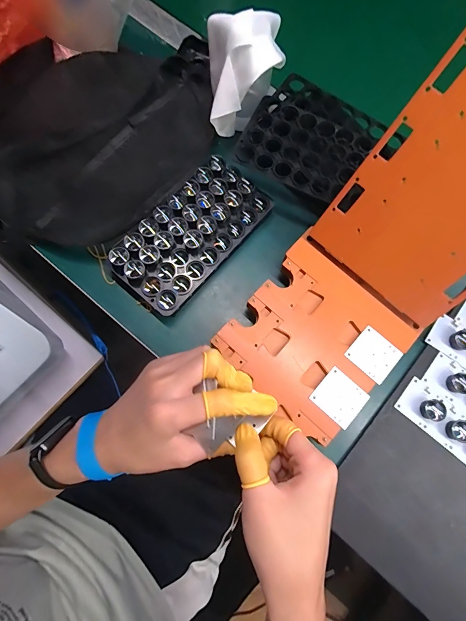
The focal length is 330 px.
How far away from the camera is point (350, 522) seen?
1.149ft

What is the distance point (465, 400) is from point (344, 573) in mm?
662

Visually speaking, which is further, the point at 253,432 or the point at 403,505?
the point at 403,505

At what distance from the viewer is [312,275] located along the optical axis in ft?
1.226

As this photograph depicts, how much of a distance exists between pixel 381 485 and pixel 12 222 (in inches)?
21.10

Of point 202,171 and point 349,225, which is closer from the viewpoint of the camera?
point 349,225

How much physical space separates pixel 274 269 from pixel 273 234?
0.151 ft

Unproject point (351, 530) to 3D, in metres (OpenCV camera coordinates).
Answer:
(0.125, 0.233, 0.348)

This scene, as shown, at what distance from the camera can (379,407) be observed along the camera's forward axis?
0.376 meters

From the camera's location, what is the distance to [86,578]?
407 mm

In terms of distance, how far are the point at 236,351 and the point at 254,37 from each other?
0.333 meters

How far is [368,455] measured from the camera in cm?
37.1

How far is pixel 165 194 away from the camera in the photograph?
1.254 ft

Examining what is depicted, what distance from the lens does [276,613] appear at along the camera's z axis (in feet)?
0.705

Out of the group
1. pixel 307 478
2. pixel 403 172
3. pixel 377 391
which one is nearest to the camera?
pixel 307 478

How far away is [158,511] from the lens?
1.567 ft

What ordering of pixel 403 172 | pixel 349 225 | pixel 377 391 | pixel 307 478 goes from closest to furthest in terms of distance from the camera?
pixel 307 478 < pixel 403 172 < pixel 349 225 < pixel 377 391

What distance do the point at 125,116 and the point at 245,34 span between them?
16.7 cm

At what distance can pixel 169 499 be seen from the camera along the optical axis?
487mm

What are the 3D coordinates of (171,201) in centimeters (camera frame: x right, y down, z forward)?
(-7.3, -12.9, 38.7)

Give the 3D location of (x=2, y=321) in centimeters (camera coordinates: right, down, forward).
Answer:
(-31.6, 1.5, 45.1)

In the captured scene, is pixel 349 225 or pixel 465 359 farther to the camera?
pixel 465 359

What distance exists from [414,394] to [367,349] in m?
0.084
